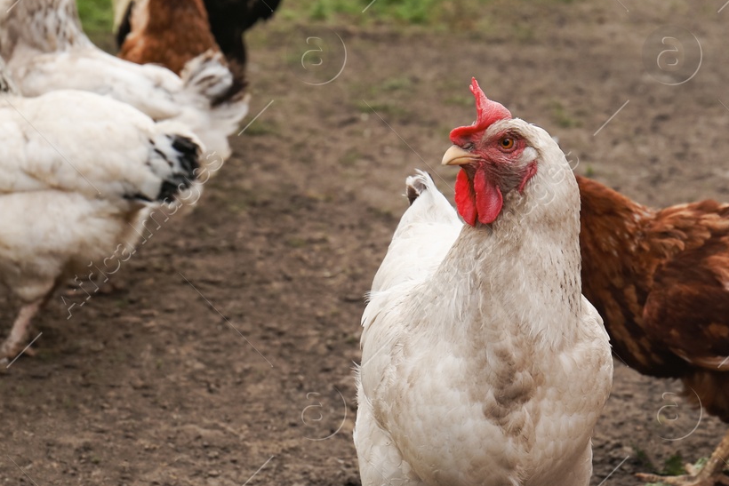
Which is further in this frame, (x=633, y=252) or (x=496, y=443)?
(x=633, y=252)

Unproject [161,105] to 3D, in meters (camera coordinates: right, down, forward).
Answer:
(-0.86, -0.59, 5.53)

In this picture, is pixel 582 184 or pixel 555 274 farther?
pixel 582 184

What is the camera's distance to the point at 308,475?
416cm

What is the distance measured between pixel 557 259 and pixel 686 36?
6.68 metres

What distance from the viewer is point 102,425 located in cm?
452

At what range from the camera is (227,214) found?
6.37 m

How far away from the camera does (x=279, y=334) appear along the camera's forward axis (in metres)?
5.12

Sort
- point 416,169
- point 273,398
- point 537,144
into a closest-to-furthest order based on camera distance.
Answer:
point 537,144 → point 273,398 → point 416,169

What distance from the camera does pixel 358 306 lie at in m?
5.33

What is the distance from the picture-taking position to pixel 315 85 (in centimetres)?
811

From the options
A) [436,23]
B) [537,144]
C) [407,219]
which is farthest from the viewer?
[436,23]

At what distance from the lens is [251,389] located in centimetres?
473

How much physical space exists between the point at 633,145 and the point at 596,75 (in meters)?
1.35

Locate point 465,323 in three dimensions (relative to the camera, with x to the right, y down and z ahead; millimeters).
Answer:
(218, 174, 2722)

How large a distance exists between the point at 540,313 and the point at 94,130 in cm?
268

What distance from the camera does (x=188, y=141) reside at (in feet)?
16.4

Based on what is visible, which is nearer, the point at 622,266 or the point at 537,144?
the point at 537,144

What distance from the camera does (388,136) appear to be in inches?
284

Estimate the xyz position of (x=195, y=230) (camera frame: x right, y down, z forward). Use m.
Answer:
(-0.81, -0.06, 6.21)

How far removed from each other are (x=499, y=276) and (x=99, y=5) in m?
7.26

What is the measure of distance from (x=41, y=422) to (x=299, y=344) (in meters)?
1.02

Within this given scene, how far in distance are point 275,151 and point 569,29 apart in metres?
3.11
